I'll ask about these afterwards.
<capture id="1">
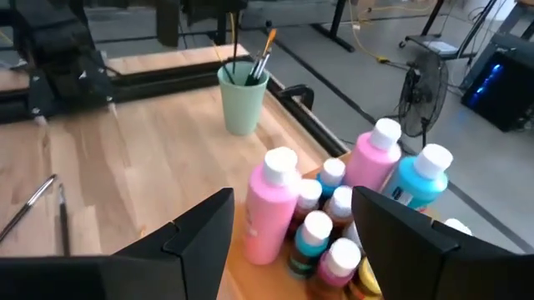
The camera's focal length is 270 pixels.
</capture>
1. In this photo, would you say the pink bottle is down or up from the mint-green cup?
Down
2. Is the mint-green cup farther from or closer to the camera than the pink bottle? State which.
Farther
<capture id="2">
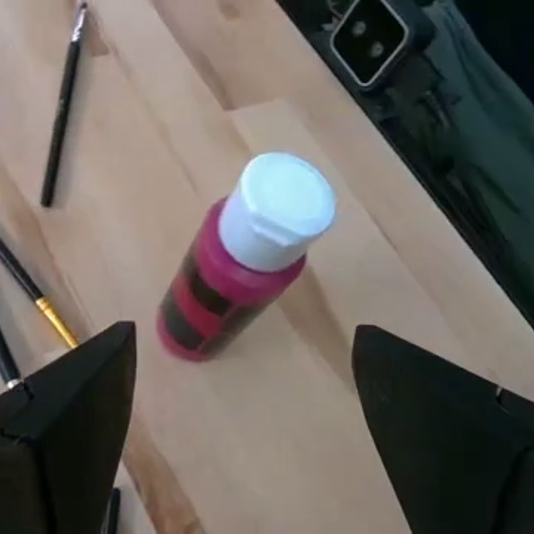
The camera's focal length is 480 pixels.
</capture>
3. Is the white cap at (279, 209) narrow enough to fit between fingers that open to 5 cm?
Yes
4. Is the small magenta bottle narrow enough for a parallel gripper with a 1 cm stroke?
No
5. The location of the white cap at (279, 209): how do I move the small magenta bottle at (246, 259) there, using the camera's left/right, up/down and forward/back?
Right 0.7 cm, up 1.2 cm and back 1.2 cm
